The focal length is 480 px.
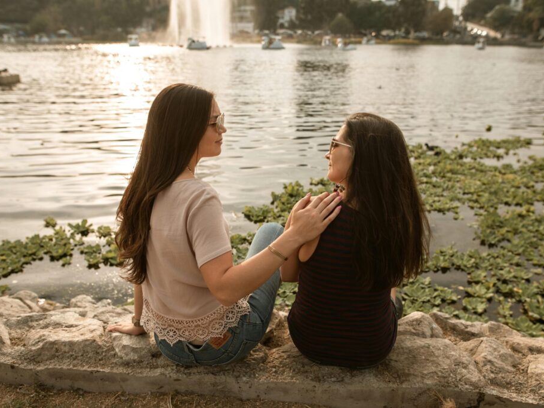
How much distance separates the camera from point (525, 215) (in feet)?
26.1

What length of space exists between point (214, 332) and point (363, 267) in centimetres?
97

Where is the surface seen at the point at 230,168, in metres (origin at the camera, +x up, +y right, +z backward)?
(0.88, -1.03, -11.91)

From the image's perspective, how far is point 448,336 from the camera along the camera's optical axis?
14.7ft

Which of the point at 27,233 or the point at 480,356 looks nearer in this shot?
the point at 480,356

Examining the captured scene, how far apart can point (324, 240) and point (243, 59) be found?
63.6 meters

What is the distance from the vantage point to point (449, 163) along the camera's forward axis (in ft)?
37.3

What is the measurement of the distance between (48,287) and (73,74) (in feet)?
121

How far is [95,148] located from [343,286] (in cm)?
1254

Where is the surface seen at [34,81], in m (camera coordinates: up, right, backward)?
(8.11, -15.75, -32.31)

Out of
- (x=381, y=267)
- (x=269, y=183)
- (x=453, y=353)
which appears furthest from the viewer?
(x=269, y=183)

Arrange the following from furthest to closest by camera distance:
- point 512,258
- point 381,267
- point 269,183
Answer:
point 269,183 → point 512,258 → point 381,267

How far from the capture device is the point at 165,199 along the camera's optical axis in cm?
261

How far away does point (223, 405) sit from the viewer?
3065 millimetres

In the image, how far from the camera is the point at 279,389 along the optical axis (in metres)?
3.07

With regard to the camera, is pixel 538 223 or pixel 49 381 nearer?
pixel 49 381

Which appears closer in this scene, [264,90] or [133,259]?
[133,259]

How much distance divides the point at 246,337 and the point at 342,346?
608 millimetres

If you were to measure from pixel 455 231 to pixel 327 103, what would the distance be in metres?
17.3

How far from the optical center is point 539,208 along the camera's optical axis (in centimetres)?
834

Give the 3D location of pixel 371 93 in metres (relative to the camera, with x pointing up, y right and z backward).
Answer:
(6.52, 5.89, -28.31)

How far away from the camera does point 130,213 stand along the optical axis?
2754mm

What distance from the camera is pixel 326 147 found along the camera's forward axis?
46.1 ft
